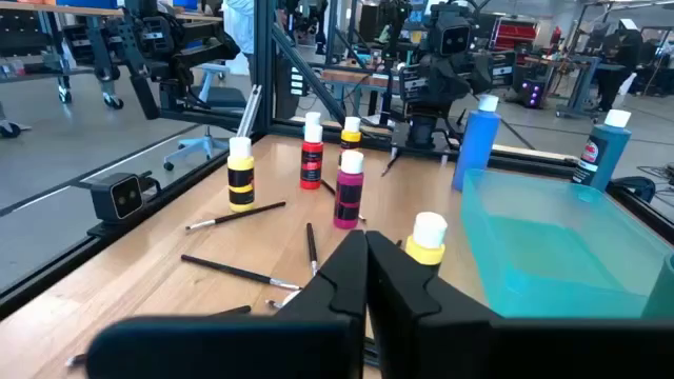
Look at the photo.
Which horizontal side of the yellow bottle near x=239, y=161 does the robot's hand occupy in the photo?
Right.
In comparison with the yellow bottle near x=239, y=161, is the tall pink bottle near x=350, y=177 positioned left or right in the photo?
Right.
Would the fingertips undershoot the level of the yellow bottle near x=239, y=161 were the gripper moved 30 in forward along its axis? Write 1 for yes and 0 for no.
0
